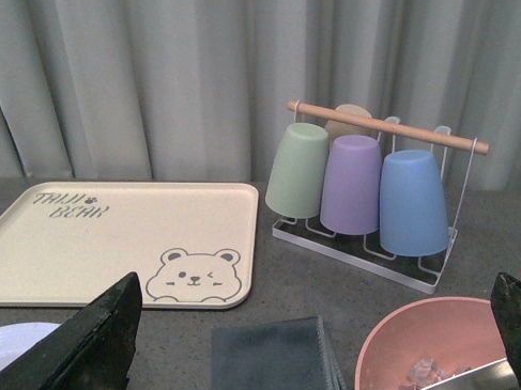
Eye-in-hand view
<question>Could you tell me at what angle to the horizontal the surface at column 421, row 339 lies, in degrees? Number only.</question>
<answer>76</answer>
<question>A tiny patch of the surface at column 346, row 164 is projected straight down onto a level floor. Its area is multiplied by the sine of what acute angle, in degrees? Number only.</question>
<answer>16</answer>
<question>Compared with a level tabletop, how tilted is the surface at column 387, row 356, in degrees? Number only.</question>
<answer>74</answer>
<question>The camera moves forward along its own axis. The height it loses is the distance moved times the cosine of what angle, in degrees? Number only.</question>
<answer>58</answer>
